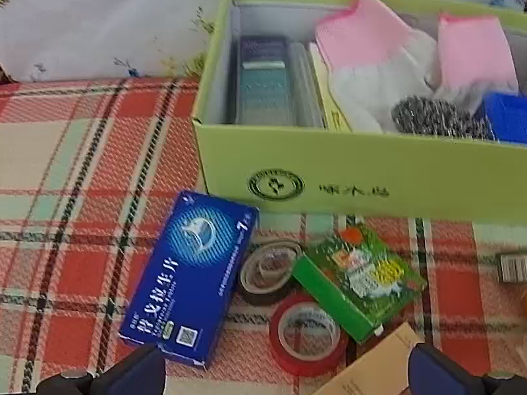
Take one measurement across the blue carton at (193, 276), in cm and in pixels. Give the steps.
True span ≈ 5.8 cm
Edges: (148, 260), (233, 291)
Apparent span = sqrt((233 - 148)^2 + (291 - 260)^2) = 90 px
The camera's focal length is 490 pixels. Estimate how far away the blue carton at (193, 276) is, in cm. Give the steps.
Distance = focal length * true span / apparent span = 490 * 5.8 / 90 = 31.6 cm
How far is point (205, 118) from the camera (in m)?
0.282
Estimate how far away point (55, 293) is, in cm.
30.4
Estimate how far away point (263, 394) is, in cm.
27.8
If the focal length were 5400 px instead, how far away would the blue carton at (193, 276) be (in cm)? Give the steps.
Distance = focal length * true span / apparent span = 5400 * 5.8 / 90 = 348.0 cm
